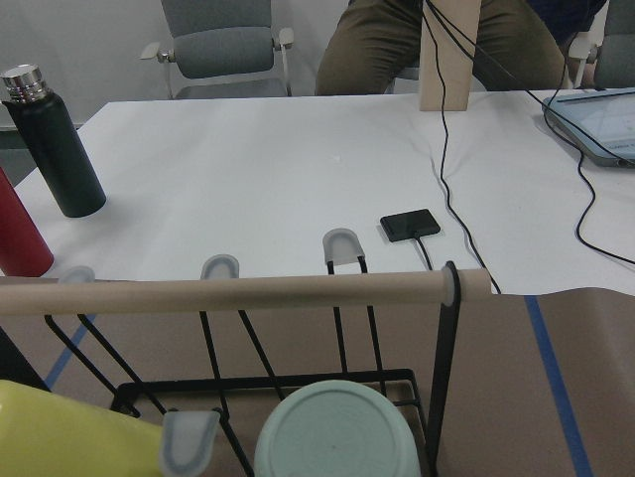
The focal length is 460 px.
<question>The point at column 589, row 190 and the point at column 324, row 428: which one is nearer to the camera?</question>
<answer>the point at column 324, row 428</answer>
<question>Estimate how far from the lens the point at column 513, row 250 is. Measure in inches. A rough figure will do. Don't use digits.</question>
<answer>twenty-four inches</answer>
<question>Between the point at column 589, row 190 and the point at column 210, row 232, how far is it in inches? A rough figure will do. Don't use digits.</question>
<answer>twenty-three inches</answer>
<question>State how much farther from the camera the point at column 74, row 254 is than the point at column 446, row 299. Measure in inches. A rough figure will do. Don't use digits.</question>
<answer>nineteen inches</answer>
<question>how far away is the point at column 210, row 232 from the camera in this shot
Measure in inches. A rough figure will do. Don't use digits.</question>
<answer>twenty-seven inches</answer>
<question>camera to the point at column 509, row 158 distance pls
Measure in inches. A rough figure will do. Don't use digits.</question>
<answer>thirty-one inches</answer>
